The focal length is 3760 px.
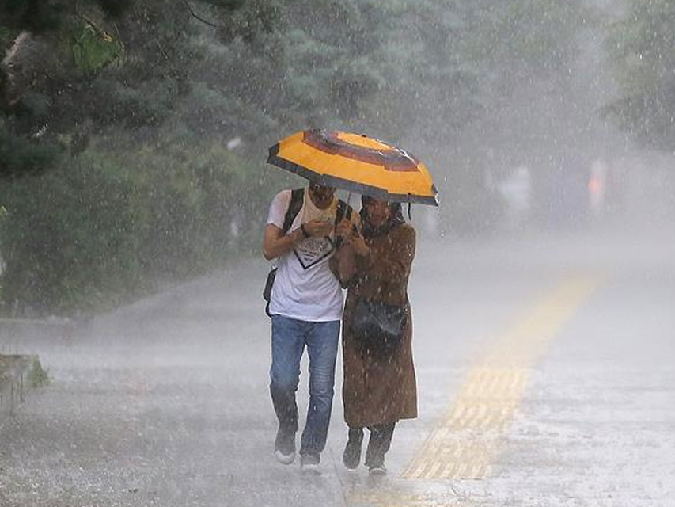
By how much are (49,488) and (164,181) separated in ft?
101

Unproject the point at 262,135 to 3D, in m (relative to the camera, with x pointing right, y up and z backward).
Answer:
(-1.00, 1.56, -49.97)

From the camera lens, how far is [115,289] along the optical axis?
136 feet

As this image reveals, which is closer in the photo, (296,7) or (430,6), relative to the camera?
(296,7)

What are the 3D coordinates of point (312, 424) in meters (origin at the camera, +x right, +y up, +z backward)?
(-0.13, -0.89, -19.52)

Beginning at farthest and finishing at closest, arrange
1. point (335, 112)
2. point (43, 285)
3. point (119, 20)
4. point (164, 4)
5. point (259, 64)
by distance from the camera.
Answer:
point (335, 112), point (259, 64), point (43, 285), point (164, 4), point (119, 20)

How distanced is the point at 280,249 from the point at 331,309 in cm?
49

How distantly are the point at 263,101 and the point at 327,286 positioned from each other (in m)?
29.3

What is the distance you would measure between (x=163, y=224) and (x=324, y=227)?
31.7 meters

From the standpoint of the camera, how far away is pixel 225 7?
56.9ft

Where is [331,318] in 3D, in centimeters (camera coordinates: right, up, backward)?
(-3, -33, -1920)

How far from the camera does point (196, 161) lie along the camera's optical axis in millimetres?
53420

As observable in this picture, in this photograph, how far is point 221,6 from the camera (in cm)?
1746

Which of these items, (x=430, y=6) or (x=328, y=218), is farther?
(x=430, y=6)

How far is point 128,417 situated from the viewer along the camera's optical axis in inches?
962

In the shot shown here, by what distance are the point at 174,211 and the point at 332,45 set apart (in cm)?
313

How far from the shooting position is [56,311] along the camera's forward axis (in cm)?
3757

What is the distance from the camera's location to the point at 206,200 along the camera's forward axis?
55949 mm

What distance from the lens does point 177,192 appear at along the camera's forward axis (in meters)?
50.4

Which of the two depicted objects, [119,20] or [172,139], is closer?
[119,20]

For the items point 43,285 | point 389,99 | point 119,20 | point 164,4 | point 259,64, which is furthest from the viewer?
point 389,99

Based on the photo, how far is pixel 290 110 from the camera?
49.8m

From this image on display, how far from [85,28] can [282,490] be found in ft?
10.6
